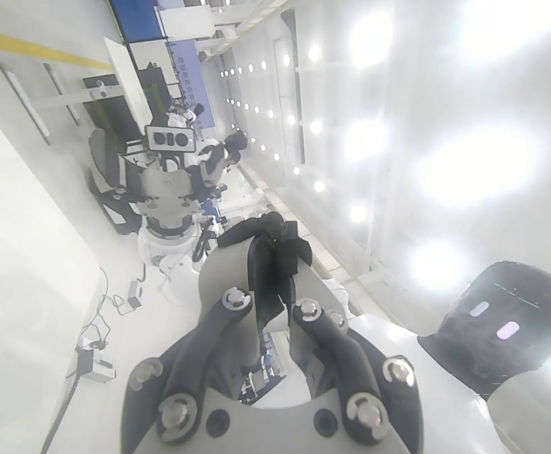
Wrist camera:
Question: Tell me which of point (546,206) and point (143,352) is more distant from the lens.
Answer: Point (546,206).

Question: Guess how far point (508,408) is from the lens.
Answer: Approx. 3.86 meters.

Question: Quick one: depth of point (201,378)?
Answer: Approx. 0.07 meters.

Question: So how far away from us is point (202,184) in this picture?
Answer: Approx. 0.31 meters.

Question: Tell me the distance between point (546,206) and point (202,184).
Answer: Approx. 4.48 meters.

